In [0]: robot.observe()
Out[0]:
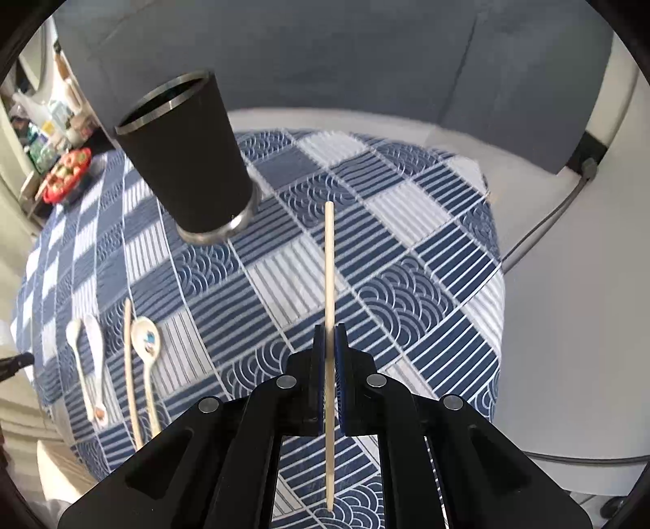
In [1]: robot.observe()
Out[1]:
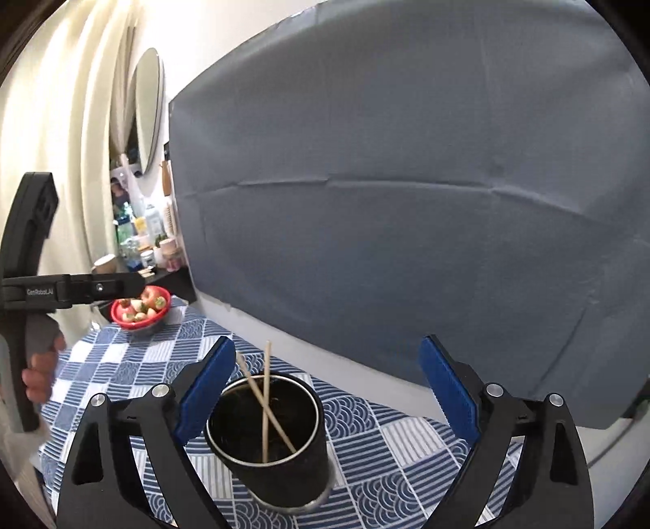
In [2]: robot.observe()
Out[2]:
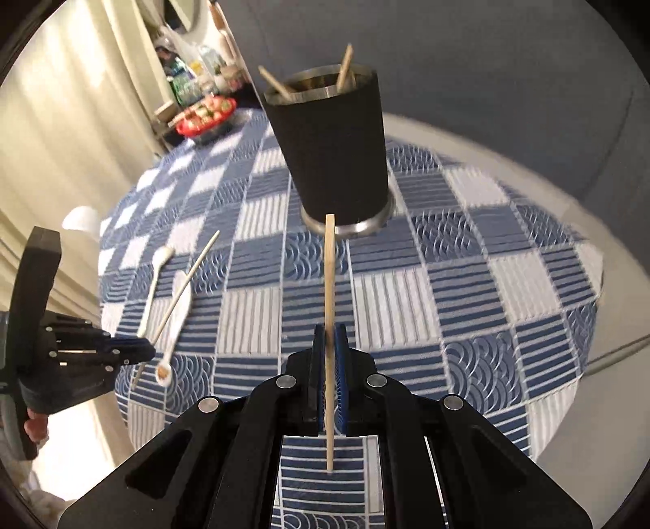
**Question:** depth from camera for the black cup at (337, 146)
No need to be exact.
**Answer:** About 19 centimetres

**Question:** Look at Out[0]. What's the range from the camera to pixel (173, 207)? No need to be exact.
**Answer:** About 22 centimetres

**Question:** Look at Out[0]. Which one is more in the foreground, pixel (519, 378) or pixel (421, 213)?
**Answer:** Pixel (421, 213)

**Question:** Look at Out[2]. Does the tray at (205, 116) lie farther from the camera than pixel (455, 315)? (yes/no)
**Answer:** Yes

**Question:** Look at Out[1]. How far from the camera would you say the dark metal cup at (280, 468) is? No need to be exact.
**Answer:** About 14 centimetres

